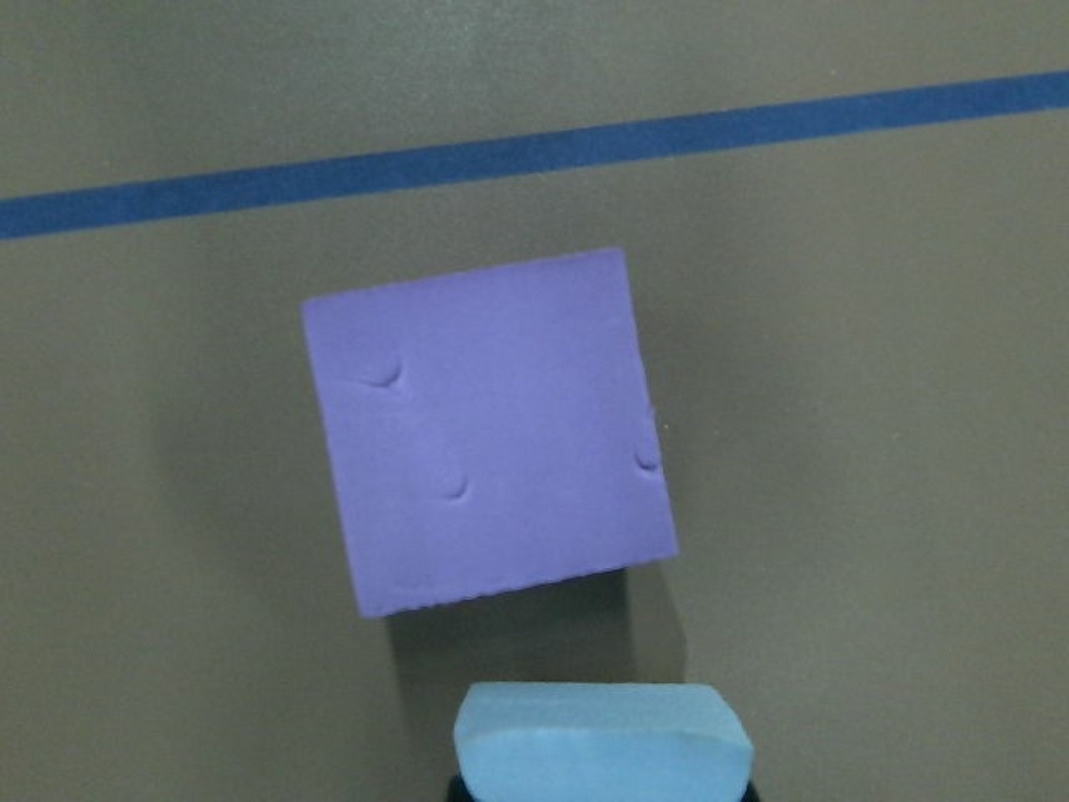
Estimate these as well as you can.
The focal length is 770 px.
With the gripper opened to 90 mm, will the purple block fit between the fingers? -> Yes
